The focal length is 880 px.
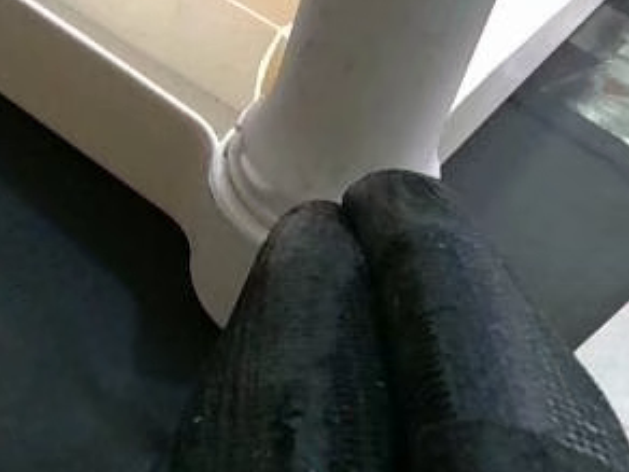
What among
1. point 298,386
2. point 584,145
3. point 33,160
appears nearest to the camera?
point 298,386

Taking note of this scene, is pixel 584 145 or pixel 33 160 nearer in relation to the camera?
pixel 33 160

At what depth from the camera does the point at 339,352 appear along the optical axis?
68 mm

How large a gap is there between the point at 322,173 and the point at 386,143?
0.046 ft

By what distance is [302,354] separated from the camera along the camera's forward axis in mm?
67

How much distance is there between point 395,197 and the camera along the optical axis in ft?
0.29

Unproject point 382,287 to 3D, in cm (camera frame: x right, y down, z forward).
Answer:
(0.6, 0.4, 7.5)

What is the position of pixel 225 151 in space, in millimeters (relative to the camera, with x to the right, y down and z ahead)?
(-19, -18, 184)

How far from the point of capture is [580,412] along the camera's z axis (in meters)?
0.06

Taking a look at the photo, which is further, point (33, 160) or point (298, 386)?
point (33, 160)

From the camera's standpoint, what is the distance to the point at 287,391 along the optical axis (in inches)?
2.54

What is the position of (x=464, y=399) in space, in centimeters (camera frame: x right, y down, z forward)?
(1.0, 1.1, 6.2)

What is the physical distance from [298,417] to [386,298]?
0.048 ft

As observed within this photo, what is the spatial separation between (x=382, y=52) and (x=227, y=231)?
0.168 feet

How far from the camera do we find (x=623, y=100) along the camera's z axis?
13.82 inches

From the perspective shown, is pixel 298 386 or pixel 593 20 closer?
pixel 298 386

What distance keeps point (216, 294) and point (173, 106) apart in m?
0.04

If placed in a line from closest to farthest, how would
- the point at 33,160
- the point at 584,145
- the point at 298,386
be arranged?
the point at 298,386
the point at 33,160
the point at 584,145

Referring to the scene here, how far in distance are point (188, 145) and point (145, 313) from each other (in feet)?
0.14

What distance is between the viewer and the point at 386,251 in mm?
78

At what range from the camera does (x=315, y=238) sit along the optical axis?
8.4 cm

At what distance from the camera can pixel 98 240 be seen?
8.35 inches
